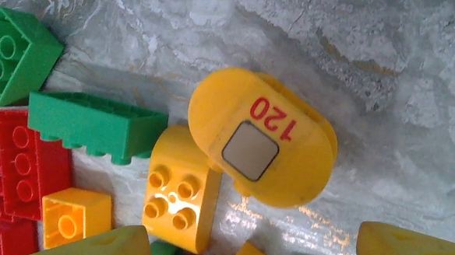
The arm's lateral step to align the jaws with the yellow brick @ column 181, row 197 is 3.3 centimetres left.
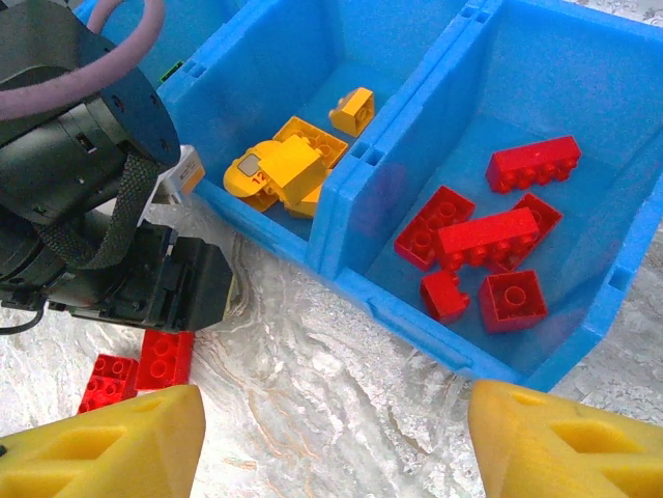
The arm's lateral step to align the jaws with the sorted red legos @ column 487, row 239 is 10.2 centimetres right.
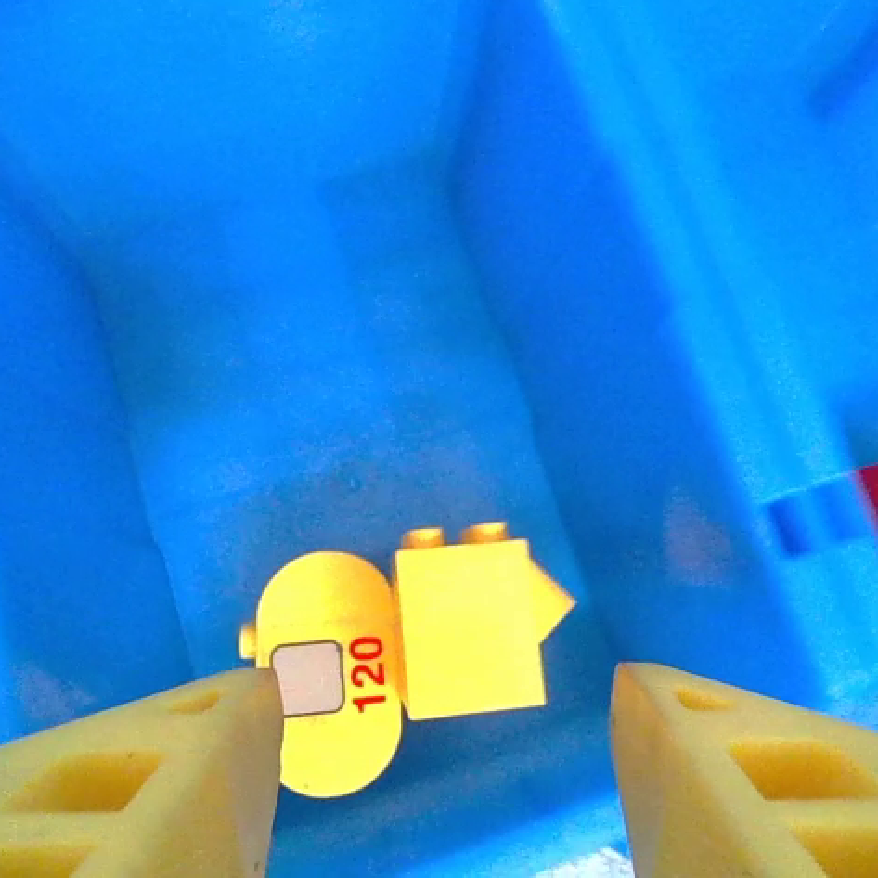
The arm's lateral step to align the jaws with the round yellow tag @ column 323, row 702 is 3.1 centimetres left.
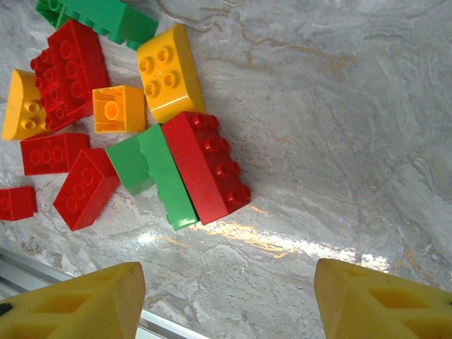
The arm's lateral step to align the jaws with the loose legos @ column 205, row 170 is 1.2 centimetres left.
